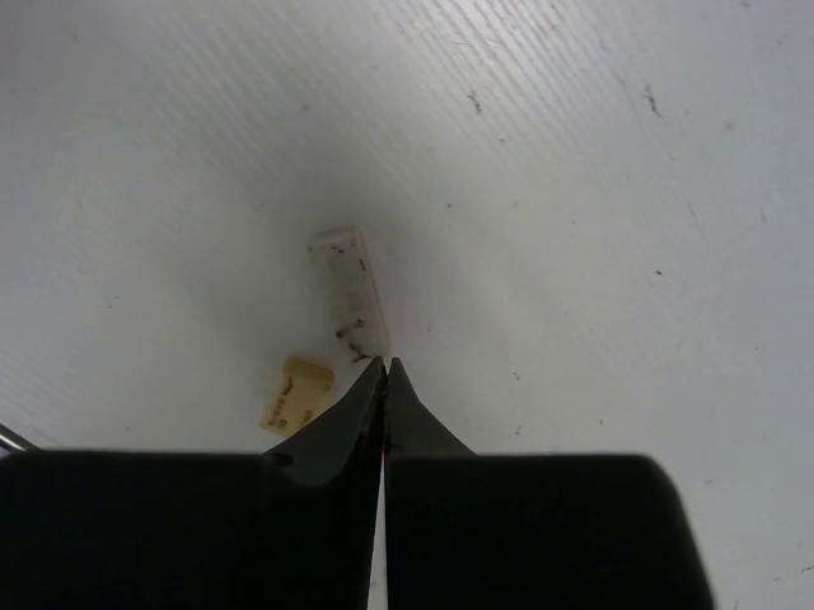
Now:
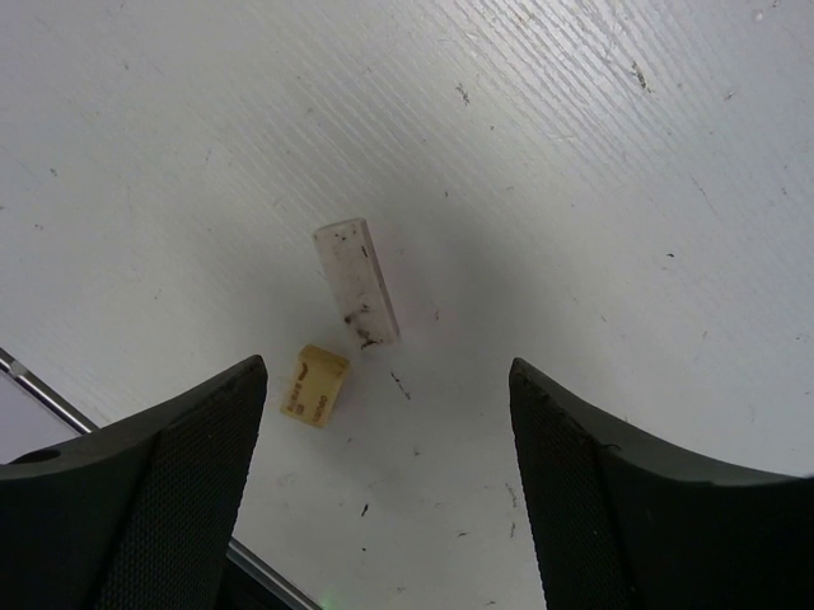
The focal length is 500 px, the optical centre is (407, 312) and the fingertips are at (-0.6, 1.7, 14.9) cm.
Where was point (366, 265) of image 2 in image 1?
[364, 279]
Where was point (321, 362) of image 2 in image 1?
[307, 377]
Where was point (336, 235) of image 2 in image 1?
[333, 247]
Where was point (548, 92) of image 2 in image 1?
[562, 108]
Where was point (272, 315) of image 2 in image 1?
[252, 326]
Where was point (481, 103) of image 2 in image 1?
[493, 114]
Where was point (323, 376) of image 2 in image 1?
[310, 391]
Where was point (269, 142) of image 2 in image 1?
[254, 141]
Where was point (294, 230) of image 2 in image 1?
[280, 236]
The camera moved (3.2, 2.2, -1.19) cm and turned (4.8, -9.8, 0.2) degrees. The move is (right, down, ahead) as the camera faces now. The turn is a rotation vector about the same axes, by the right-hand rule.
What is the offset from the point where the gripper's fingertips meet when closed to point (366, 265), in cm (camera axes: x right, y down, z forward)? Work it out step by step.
In image 1: (364, 279)
Lens distortion: small
With the camera's turn undone = (364, 279) rotated by (-4.8, 9.8, -0.2) degrees = (450, 321)
Parallax in x = 450 - 366 = 84 px
Pixels from centre = 450 - 407 = 43 px
Depth = (focal length · move right - pixels from centre · move ahead) / parallax = (500 · 3.2 - 43 · (-1.19)) / 84 = (1600 - (-51.17)) / 84 = 1651.17 / 84 = 19.7 cm
Right of the camera = (x - centre x) · depth / focal length = (366 - 407) · 19.7 / 500 = -1.6 cm
Down from the camera = (y - centre y) · depth / focal length = (265 - 312) · 19.7 / 500 = -1.9 cm
Offset = (right, down, depth) - fingertips = (-1.6, -1.9, 19.7) - (-0.6, 1.7, 14.9) = (-1.0, -3.6, 4.8) cm
Between the fingers? no
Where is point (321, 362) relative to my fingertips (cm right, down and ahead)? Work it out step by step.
In image 1: (307, 377)
Lens distortion: small
With the camera's turn undone = (307, 377) rotated by (-4.8, 9.8, -0.2) degrees = (393, 419)
Parallax in x = 393 - 321 = 72 px
Pixels from centre = 393 - 407 = -14 px
Depth = (focal length · move right - pixels from centre · move ahead) / parallax = (500 · 3.2 - (-14) · (-1.19)) / 72 = (1600 - 16.66) / 72 = 1583.34 / 72 = 22.0 cm
Right of the camera = (x - centre x) · depth / focal length = (321 - 407) · 22.0 / 500 = -3.8 cm
Down from the camera = (y - centre y) · depth / focal length = (362 - 312) · 22.0 / 500 = 2.2 cm
Offset = (right, down, depth) - fingertips = (-3.8, 2.2, 22.0) - (-0.6, 1.7, 14.9) = (-3.2, 0.5, 7.1) cm
Between the fingers? no
